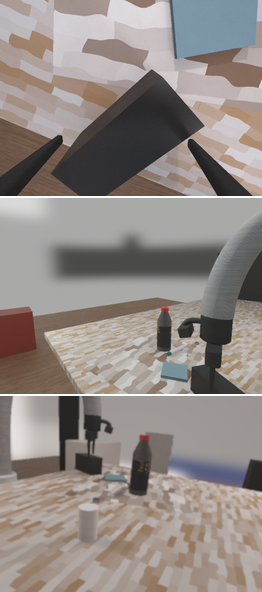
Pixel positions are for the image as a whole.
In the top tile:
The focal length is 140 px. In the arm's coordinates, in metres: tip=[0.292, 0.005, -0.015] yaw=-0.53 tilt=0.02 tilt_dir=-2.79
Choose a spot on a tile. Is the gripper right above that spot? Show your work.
Tile: pixel (212, 25)
Going straight down, the gripper lands at: (129, 109)
Offset right in the image ≈ 0.080 m
Offset up in the image ≈ 0.093 m
Image right, in the arm's axes = (cos(yaw), sin(yaw)) = (cos(-0.53), sin(-0.53)) = (0.863, -0.506)
Image up, in the arm's axes = (-sin(yaw), cos(yaw)) = (0.506, 0.863)
Move = offset right × image right + offset up × image up = 0.080 × (0.863, -0.506) + 0.093 × (0.506, 0.863) = (0.116, 0.040) m
Target = tip + move = (0.292, 0.005) + (0.116, 0.040) = (0.408, 0.045) m
Length of the move = √(0.116² + 0.040²) = 0.123 m
Lined up (within 0.02 m)? 0.123 ≥ 0.02, so no
